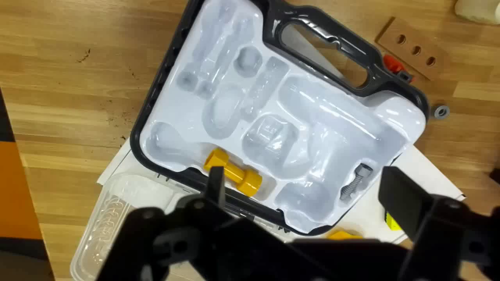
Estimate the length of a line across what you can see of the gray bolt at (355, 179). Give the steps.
True span ≈ 5.5 cm
Endpoints: (340, 199), (367, 165)
Span in the image = √((367 − 340)² + (199 − 165)²) = 43 px
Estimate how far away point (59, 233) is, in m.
0.58
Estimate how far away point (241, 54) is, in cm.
28.8
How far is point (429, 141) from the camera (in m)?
0.51
